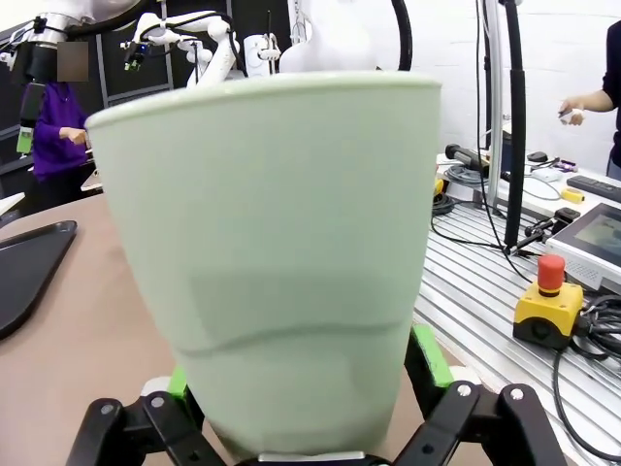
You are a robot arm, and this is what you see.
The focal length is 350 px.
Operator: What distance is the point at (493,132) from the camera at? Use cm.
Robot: Roughly 70.9 centimetres from the viewpoint.
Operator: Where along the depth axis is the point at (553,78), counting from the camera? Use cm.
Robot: I'd say 172.4 centimetres.
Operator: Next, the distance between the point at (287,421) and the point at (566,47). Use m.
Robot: About 2.526 metres.
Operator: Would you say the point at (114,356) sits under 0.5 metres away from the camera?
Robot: Yes
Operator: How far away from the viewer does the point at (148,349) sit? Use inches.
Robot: Approximately 8.9 inches.
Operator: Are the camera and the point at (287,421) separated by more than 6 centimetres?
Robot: Yes
